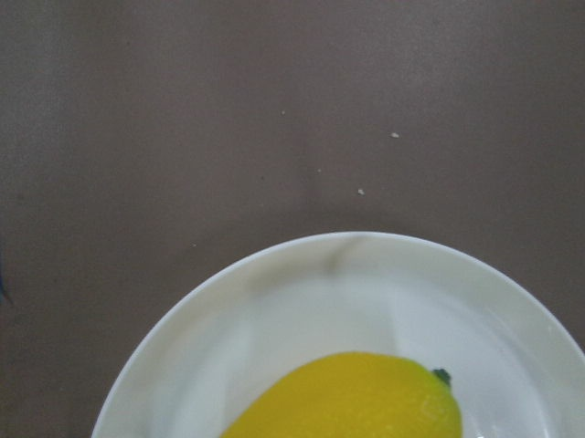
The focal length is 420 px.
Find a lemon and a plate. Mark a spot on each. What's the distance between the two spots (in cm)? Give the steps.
Lemon: at (344, 394), depth ≈ 15.1 cm
Plate: at (307, 298), depth ≈ 16.1 cm
Gap in the image plane ≈ 3.5 cm
Depth gap = 16.1 - 15.1 = 1.0 cm
Total distance = √(gap in the image plane² + depth gap²) = √(3.5² + 1.0²) = 3.6 cm
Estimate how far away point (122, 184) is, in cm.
16.8
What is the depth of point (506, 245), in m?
0.17
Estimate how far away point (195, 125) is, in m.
0.17
